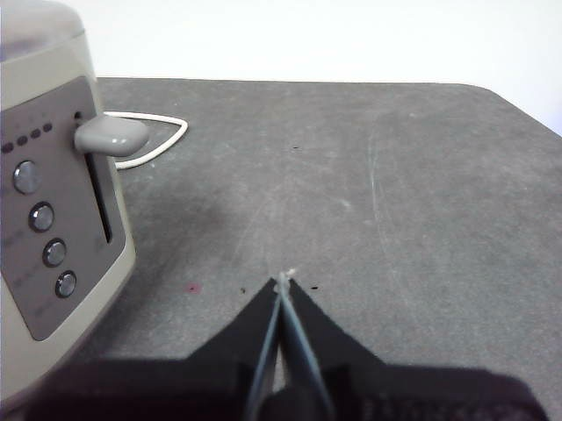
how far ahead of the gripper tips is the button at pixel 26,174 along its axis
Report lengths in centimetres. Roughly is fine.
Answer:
Approximately 5 cm
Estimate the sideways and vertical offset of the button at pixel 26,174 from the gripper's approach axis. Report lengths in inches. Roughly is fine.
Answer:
Left by 4 in, up by 1 in
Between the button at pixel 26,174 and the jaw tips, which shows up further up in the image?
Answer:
The button at pixel 26,174
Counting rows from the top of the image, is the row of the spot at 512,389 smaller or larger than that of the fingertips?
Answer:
Larger
